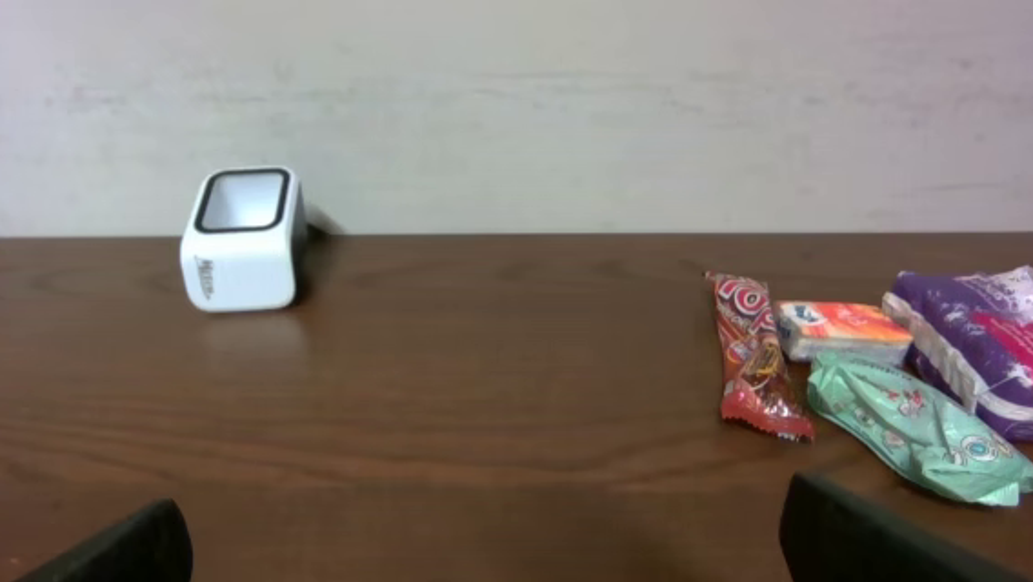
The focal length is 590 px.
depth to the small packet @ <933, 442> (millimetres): 298
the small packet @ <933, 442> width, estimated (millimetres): 46
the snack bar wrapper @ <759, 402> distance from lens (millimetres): 343
